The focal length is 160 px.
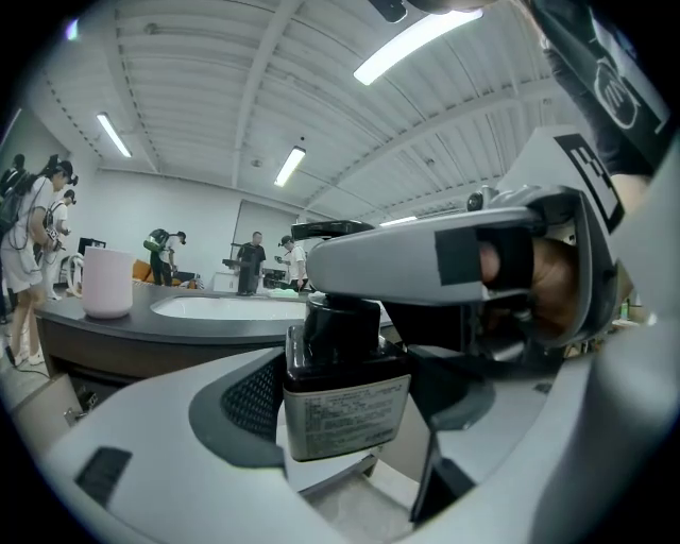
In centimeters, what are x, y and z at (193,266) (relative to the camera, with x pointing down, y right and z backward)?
(-12.2, -315.3, -270.1)

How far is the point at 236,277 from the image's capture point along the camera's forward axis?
113.34 inches

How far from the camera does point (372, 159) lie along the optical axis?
7.234 ft

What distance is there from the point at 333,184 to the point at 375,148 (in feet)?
3.990

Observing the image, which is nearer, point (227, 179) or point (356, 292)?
point (356, 292)

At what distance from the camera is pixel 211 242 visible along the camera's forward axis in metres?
2.948

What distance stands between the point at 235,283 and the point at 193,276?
3.117ft

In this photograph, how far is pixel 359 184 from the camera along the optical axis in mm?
3129

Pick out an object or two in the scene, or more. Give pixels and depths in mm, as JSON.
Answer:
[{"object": "bottle", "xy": [343, 395], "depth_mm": 72}]

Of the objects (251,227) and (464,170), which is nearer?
(464,170)

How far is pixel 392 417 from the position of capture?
0.094 m

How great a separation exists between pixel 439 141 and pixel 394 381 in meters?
2.846

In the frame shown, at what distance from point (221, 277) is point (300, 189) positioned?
2.611 meters

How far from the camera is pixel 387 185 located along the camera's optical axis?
306.0 centimetres

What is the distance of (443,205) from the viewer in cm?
336.9

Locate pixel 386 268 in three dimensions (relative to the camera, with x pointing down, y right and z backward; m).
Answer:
(-0.002, 0.021, -0.075)

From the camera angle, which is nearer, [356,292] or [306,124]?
[356,292]

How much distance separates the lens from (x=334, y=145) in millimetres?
2108
